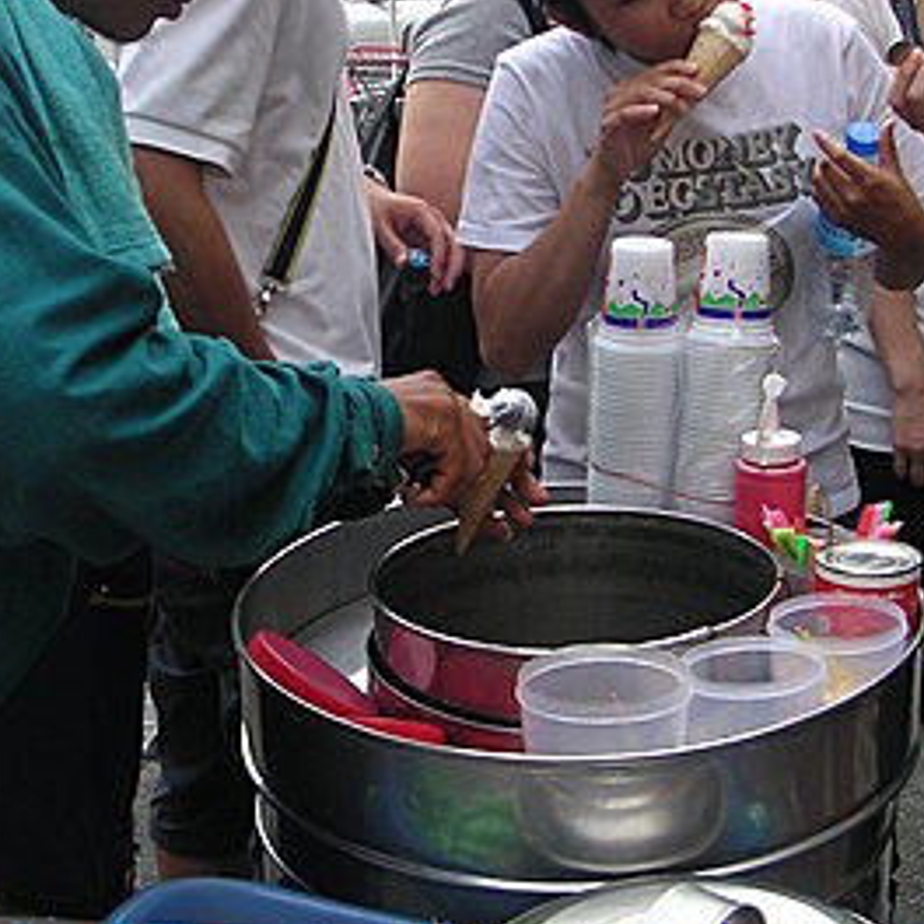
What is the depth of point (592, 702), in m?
1.39
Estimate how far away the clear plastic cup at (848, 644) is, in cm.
155.8
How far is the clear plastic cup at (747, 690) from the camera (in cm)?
142.0
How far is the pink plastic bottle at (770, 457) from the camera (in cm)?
177.1
